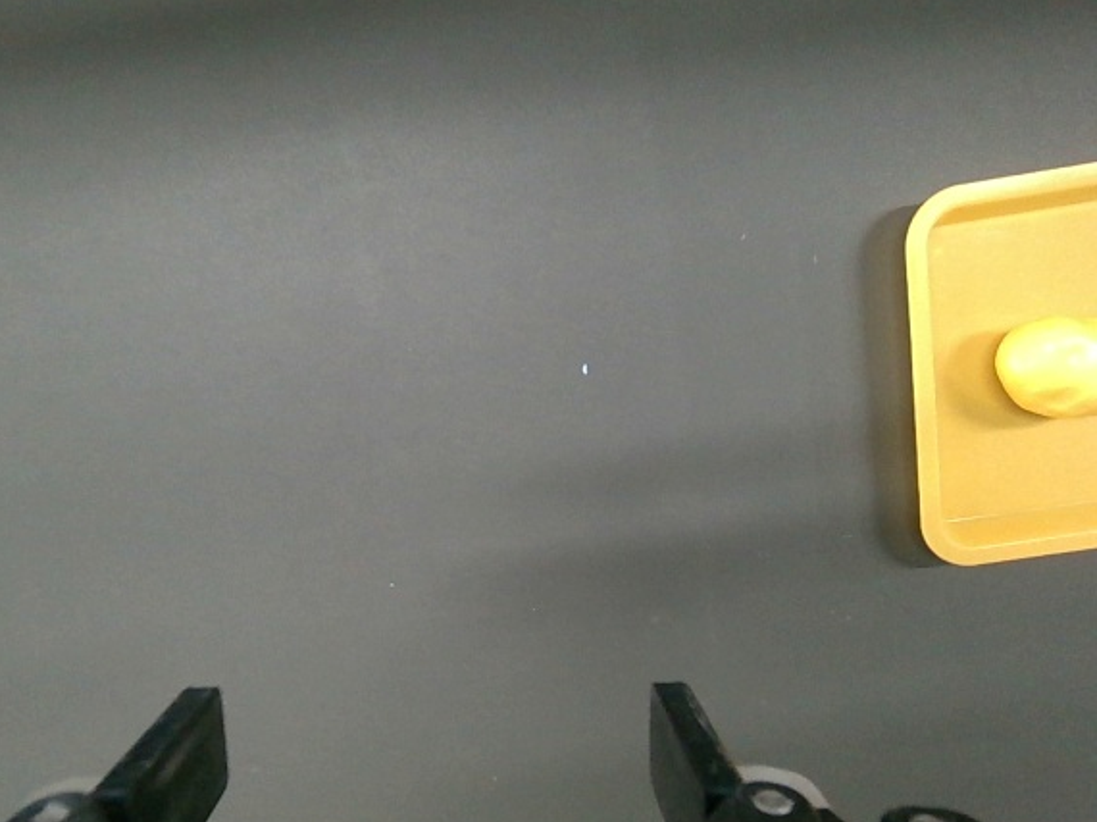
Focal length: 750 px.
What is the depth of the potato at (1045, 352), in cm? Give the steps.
Physical size ≈ 6.6 cm
Endpoints: (1045, 318), (1045, 416)
Size in pixels = 416 - 318 = 98 px
Depth = focal length × physical size / size in pixels = 750 × 6.6 / 98 = 50.5 cm
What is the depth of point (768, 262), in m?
0.52
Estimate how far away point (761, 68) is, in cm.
50.0
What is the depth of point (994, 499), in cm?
54.5
